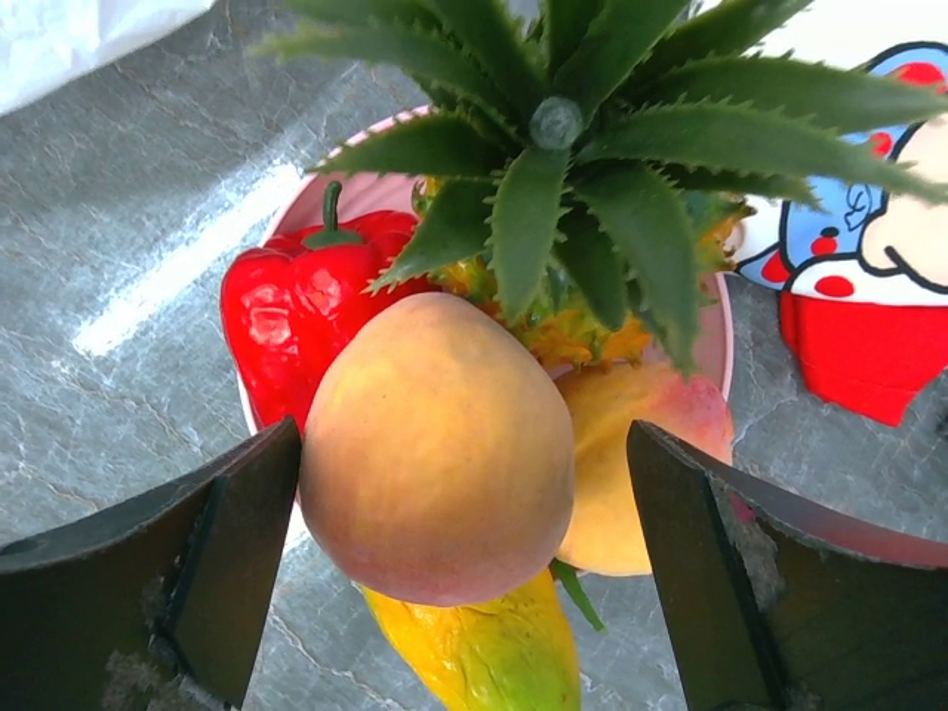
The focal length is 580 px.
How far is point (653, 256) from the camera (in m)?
0.07
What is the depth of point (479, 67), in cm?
9.0
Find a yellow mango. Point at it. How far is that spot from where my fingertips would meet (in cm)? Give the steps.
Where the fingertips would meet: at (463, 438), depth ≈ 14.9 cm
Yellow mango: at (498, 655), depth ≈ 18.1 cm
Ahead = object depth - fingertip depth = 18.1 - 14.9 = 3.2 cm
Right of the fingertips ≈ 1.0 cm
Down from the fingertips ≈ 7.3 cm
Total distance = √(ahead² + right² + down²) = √(3.2² + 1.0² + 7.3²) = 8.0 cm
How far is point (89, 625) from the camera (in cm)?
6.7
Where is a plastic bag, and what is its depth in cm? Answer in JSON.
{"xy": [54, 40], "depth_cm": 16.3}
